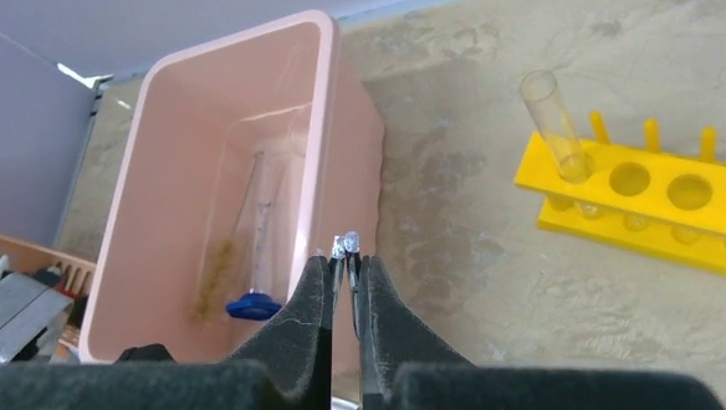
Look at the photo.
Looking at the spot at column 87, row 211 and the spot at column 497, row 144, what sits nearer the lens is the spot at column 497, row 144.
Looking at the spot at column 410, row 357 and the spot at column 363, row 131, what sits nearer the lens is the spot at column 410, row 357.
Looking at the spot at column 515, row 27 and the spot at column 343, row 203, what sits nearer the lens is the spot at column 343, row 203.
The spot at column 506, row 236 appears at a camera distance of 17 inches.
Taking depth into account, the spot at column 515, row 27 and the spot at column 497, row 144 are 5 inches apart.
